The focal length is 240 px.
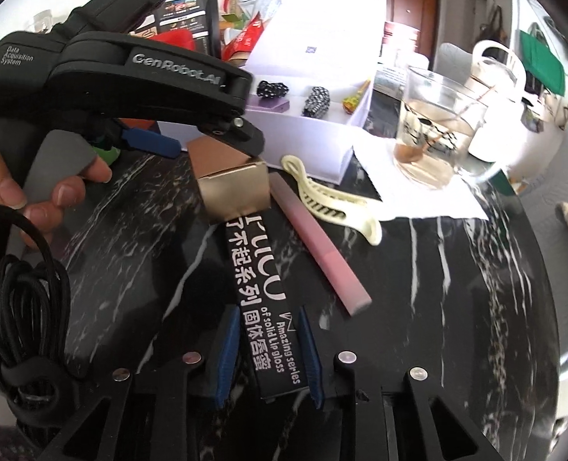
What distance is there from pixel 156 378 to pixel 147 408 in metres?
0.012

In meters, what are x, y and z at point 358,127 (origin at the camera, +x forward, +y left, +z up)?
(0.236, -0.081, 0.112)

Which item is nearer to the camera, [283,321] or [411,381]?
[411,381]

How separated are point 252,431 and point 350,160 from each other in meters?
0.248

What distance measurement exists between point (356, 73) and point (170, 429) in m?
0.424

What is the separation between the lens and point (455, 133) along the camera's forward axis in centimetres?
15.4

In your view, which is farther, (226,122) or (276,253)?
(276,253)

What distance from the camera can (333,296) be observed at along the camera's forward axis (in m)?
0.144

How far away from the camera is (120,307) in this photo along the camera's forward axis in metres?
0.135

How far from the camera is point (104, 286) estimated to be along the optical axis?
145mm

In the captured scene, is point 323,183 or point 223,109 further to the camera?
point 323,183

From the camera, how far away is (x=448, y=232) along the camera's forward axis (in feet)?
0.586

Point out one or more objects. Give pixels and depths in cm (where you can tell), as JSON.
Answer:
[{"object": "long black lip-gloss box", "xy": [263, 313], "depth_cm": 12.6}, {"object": "glass cup", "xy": [431, 129]}, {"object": "gold box", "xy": [235, 192], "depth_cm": 15.3}, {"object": "pink box", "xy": [322, 250], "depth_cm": 15.1}]

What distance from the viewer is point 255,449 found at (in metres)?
0.084

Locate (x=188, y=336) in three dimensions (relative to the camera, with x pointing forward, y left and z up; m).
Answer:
(0.126, 0.057, -0.063)

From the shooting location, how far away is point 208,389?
62mm

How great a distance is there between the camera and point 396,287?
0.146 m

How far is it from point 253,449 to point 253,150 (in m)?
0.173
